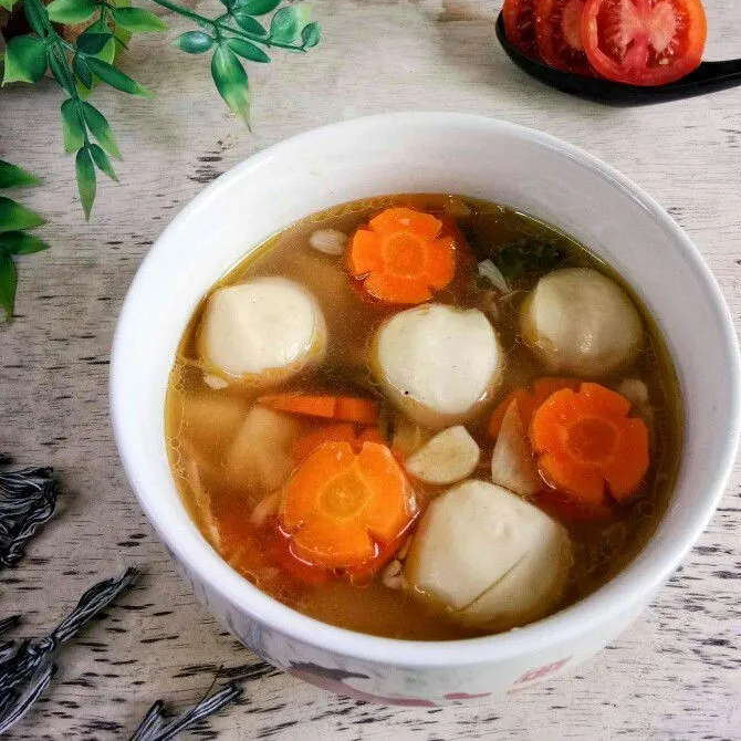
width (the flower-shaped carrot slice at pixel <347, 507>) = 3.2 centimeters.
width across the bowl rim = 13.6 centimeters.
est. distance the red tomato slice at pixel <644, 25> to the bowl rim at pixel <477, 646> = 24.0 centimeters.
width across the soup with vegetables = 14.1 centimeters.
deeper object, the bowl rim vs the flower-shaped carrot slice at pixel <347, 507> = The flower-shaped carrot slice.
